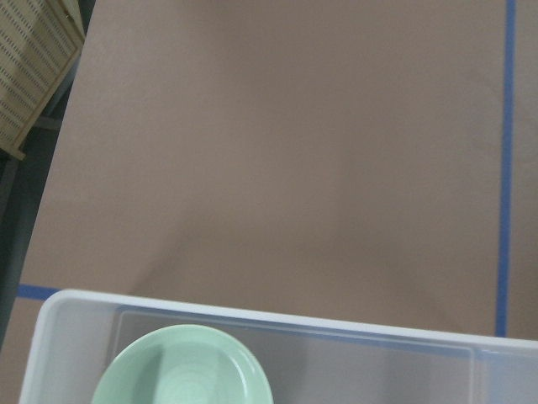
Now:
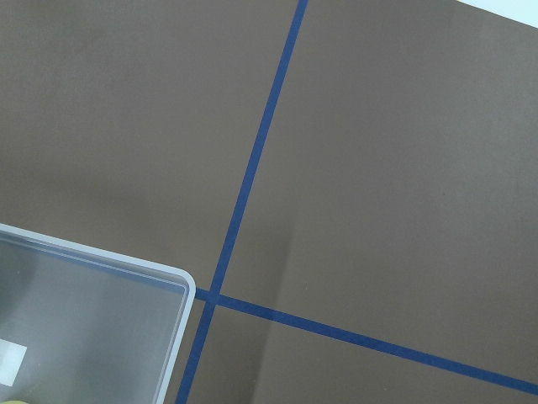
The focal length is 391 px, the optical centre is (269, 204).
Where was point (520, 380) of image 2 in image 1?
out of view
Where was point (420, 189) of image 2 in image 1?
out of view
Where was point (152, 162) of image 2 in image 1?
[399, 212]
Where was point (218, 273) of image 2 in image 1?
[500, 327]
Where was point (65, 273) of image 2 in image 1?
[340, 356]
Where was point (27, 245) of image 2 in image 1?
[290, 329]
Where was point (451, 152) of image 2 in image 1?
out of view
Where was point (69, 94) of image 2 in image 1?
[291, 149]
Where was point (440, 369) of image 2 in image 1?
out of view
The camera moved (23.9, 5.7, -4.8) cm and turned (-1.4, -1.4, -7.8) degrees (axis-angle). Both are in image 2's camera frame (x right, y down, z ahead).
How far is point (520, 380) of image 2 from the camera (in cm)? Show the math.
Same point in image 1: out of view, so can't triangulate
Depth ≈ 38.7 cm
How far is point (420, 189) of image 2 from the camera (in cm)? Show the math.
Same point in image 1: out of view, so can't triangulate
Depth ≈ 41.4 cm
